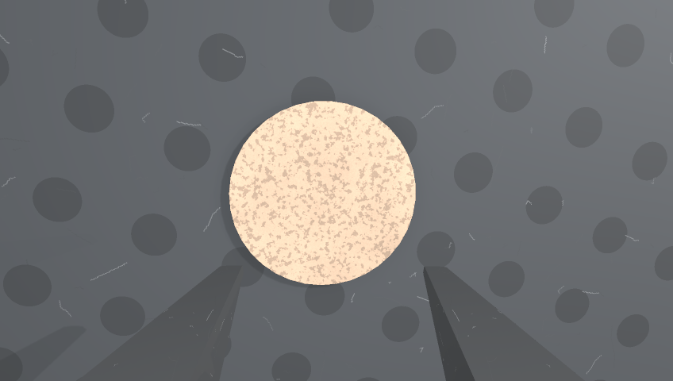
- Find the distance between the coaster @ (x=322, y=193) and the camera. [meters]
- Approx. 0.204 m.
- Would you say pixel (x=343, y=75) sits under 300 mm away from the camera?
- Yes.
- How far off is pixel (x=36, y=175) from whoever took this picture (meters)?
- Approx. 0.190 m.
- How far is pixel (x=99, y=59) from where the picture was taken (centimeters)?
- Approx. 18.4 cm.
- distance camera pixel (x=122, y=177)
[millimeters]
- Approx. 194 mm.
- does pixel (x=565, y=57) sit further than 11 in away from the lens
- No.
